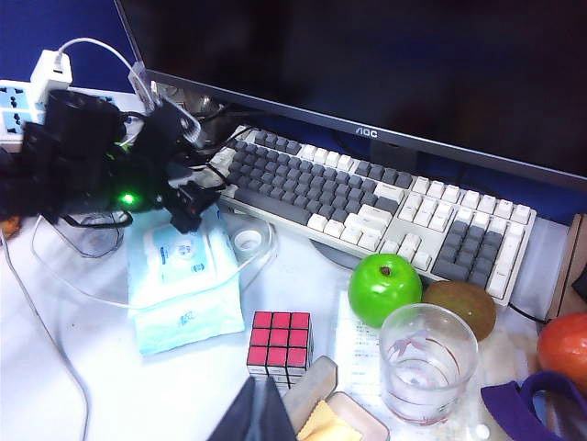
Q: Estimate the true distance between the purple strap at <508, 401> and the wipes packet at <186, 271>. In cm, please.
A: About 34.8cm
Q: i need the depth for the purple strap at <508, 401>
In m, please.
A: About 0.346m
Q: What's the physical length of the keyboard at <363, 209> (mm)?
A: About 434mm
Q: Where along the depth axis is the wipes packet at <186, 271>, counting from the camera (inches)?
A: About 19.2in
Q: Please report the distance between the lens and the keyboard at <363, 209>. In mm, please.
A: About 534mm
